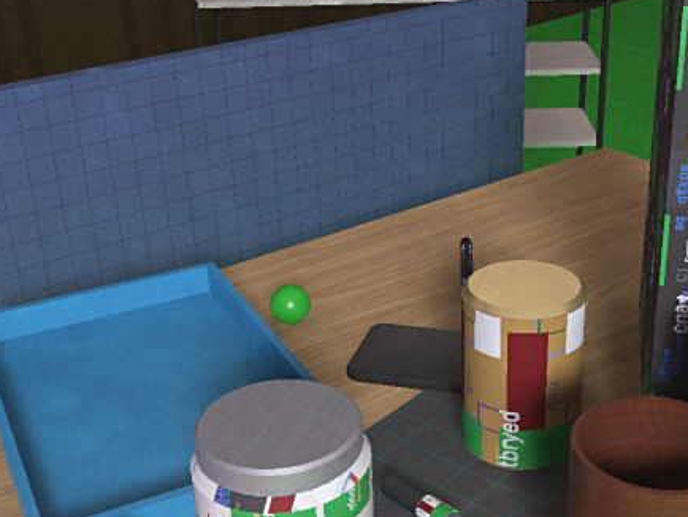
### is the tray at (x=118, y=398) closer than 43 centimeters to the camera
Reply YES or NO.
NO

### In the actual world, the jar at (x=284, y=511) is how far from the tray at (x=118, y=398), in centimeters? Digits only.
28.5

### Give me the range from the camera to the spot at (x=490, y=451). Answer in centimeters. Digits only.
62.7

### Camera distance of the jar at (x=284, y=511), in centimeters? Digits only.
46.9

